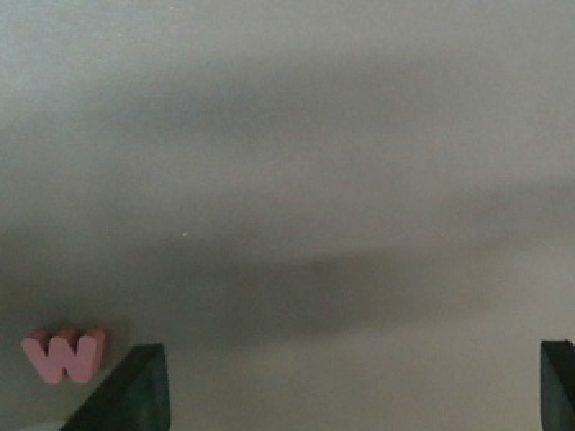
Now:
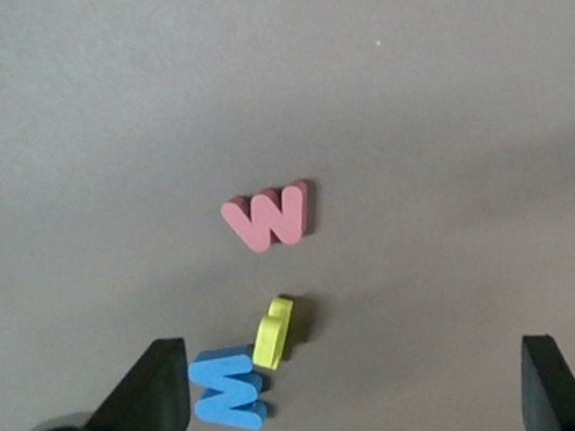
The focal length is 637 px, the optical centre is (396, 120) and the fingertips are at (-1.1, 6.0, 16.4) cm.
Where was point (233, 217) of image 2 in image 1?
[32, 350]
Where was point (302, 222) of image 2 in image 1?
[94, 364]
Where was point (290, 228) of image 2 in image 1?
[81, 369]
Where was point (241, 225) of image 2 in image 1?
[38, 358]
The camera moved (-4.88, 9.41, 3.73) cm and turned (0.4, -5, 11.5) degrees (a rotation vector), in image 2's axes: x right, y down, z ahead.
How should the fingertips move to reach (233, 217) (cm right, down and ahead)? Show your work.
In image 1: (32, 350)
Lens distortion: small
With the camera's turn undone = (32, 350) rotated by (-0.4, 5, -11.5) degrees = (152, 406)
Disparity in y = 406 − 217 = 189 px
Pixels from centre = 406 − 120 = 286 px
Depth = (focal length × move down − pixels from centre × move ahead) / disparity = (637 × 9.41 − 286 × 3.73) / 189 = (5994.17 − 1066.78) / 189 = 4927.39 / 189 = 26.1 cm
Right of the camera = (x − centre x) × depth / focal length = (233 − 396) × 26.1 / 637 = -6.7 cm
Down from the camera = (y − centre y) × depth / focal length = (217 − 120) × 26.1 / 637 = 4.0 cm
From the fingertips = (right, down, depth) − fingertips = (-6.7, 4.0, 26.1) − (-1.1, 6.0, 16.4) = (-5.6, -2.0, 9.7) cm
Would the fingertips close on that exact spot? no
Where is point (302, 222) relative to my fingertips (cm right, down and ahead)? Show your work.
In image 1: (94, 364)
Lens distortion: small
With the camera's turn undone = (94, 364) rotated by (-0.4, 5, -11.5) degrees = (211, 409)
Disparity in y = 409 − 222 = 187 px
Pixels from centre = 409 − 120 = 289 px
Depth = (focal length × move down − pixels from centre × move ahead) / disparity = (637 × 9.41 − 289 × 3.73) / 187 = (5994.17 − 1077.97) / 187 = 4916.2 / 187 = 26.3 cm
Right of the camera = (x − centre x) × depth / focal length = (302 − 396) × 26.3 / 637 = -3.9 cm
Down from the camera = (y − centre y) × depth / focal length = (222 − 120) × 26.3 / 637 = 4.2 cm
From the fingertips = (right, down, depth) − fingertips = (-3.9, 4.2, 26.3) − (-1.1, 6.0, 16.4) = (-2.8, -1.8, 9.9) cm
Would the fingertips close on that exact spot? no
